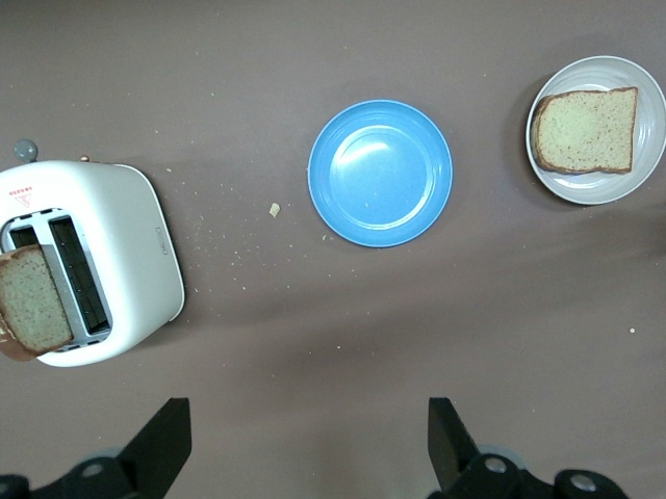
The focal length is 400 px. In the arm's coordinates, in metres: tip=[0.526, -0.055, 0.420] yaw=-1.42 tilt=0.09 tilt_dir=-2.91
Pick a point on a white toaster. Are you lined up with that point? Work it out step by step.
White toaster: pixel (94, 215)
Spot straight below the gripper: (327, 245)
Offset right in the image ≈ -0.238 m
Offset up in the image ≈ 0.063 m
Image right, in the arm's axes = (cos(yaw), sin(yaw)) = (cos(-1.42), sin(-1.42)) = (0.150, -0.989)
Image up, in the arm's axes = (-sin(yaw), cos(yaw)) = (0.989, 0.150)
Move = offset right * image right + offset up * image up = -0.238 * (0.150, -0.989) + 0.063 * (0.989, 0.150) = (0.027, 0.245) m
New position = tip + move = (0.526, -0.055) + (0.027, 0.245) = (0.553, 0.190) m
Length of the move = sqrt(0.027^2 + 0.245^2) = 0.246 m
Lined up (within 0.02 m)? 0.246 >= 0.02, so no
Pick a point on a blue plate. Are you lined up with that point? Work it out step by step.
Blue plate: pixel (380, 171)
Spot straight below the gripper: (327, 245)
Offset right in the image ≈ 0.078 m
Offset up in the image ≈ 0.105 m
Image right, in the arm's axes = (cos(yaw), sin(yaw)) = (cos(-1.42), sin(-1.42)) = (0.150, -0.989)
Image up, in the arm's axes = (-sin(yaw), cos(yaw)) = (0.989, 0.150)
Move = offset right * image right + offset up * image up = 0.078 * (0.150, -0.989) + 0.105 * (0.989, 0.150) = (0.116, -0.061) m
New position = tip + move = (0.526, -0.055) + (0.116, -0.061) = (0.642, -0.116) m
Length of the move = sqrt(0.116^2 + (-0.061)^2) = 0.131 m
Lined up (within 0.02 m)? 0.131 >= 0.02, so no
